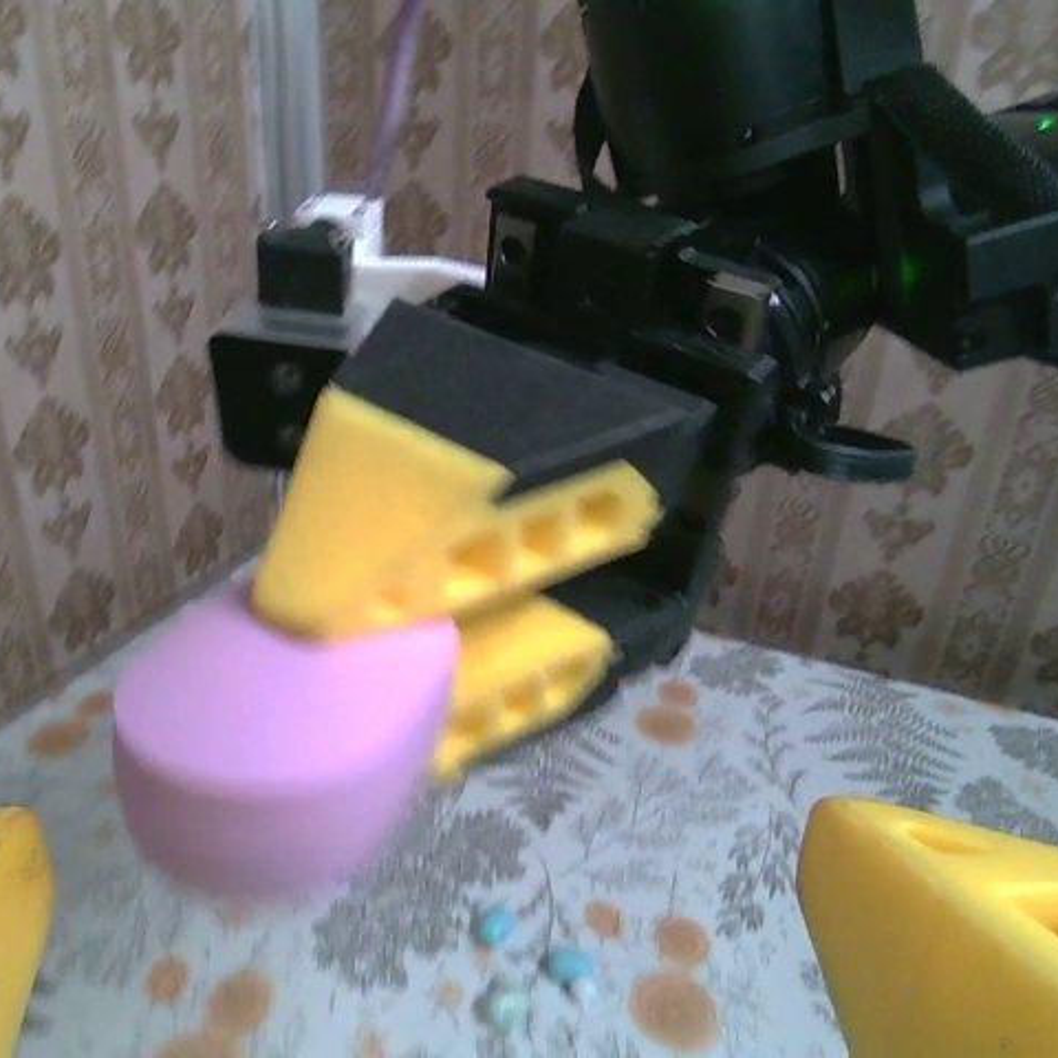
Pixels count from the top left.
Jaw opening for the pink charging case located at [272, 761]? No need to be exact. 41 millimetres.
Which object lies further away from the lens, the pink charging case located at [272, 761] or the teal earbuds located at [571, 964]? The teal earbuds.
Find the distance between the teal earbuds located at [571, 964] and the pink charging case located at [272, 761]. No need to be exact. 367 millimetres.
